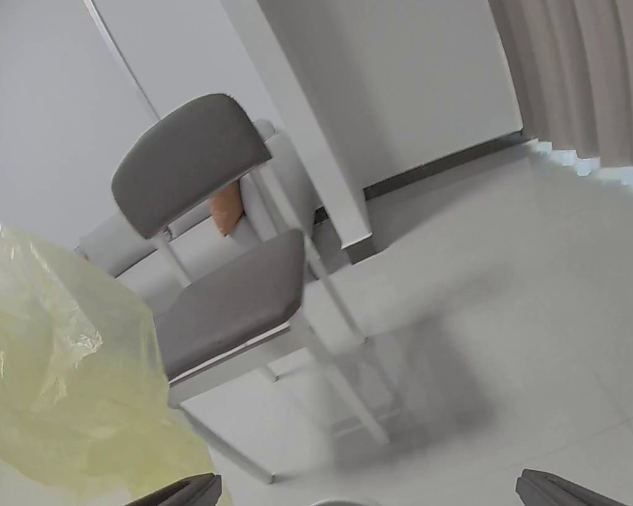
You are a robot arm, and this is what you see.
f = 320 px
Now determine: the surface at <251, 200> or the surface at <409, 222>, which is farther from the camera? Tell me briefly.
It would be the surface at <409, 222>.
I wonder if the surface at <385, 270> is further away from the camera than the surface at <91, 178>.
No.
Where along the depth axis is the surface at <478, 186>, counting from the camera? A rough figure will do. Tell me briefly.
Around 5 ft.
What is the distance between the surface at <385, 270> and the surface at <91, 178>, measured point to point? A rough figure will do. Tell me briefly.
About 7 ft.
